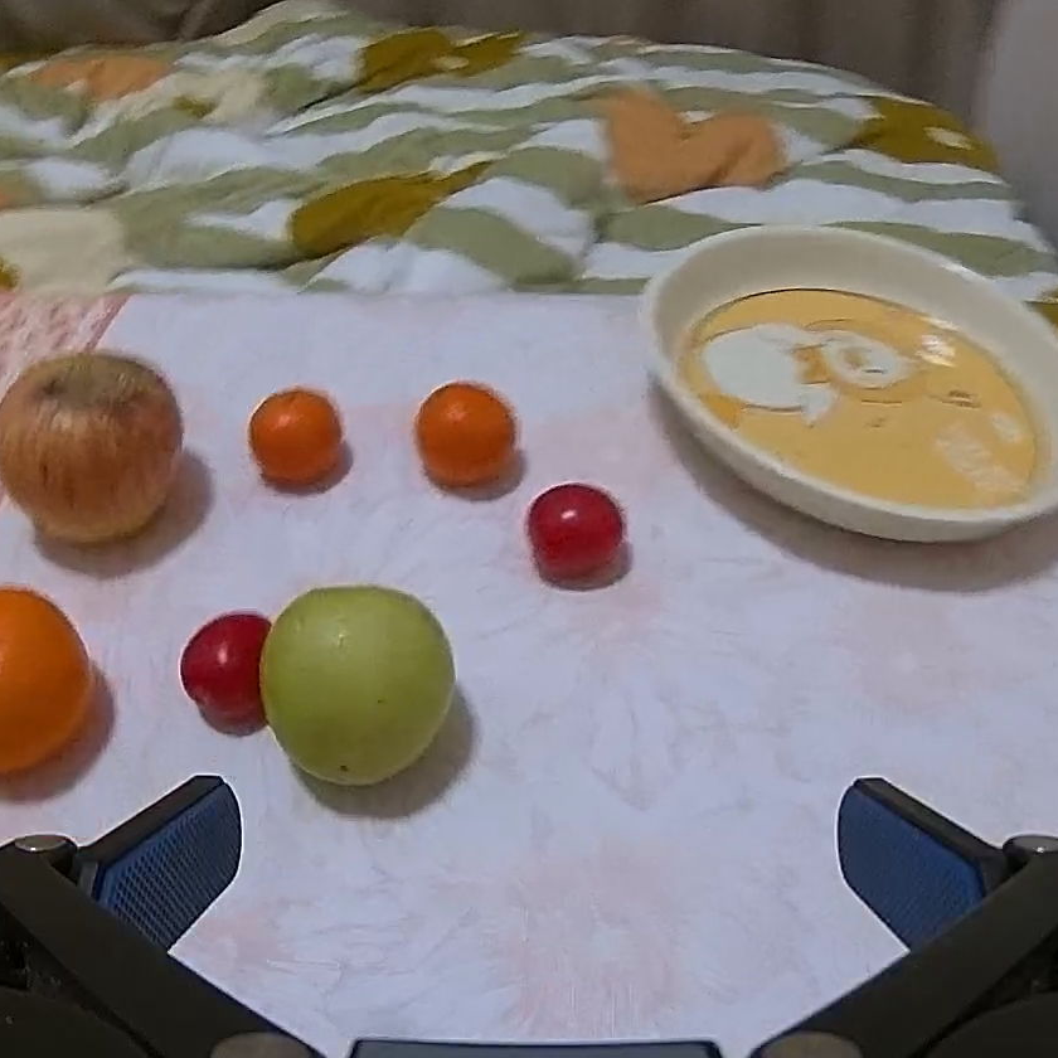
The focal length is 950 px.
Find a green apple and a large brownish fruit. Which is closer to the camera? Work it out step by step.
Green apple: pixel (354, 660), depth ≈ 23.9 cm
Large brownish fruit: pixel (88, 433), depth ≈ 28.3 cm
Comparison: 23.9 < 28.3
Closer to the camera: green apple
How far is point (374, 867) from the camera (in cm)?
24.7
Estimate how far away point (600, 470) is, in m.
0.354
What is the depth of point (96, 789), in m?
0.258
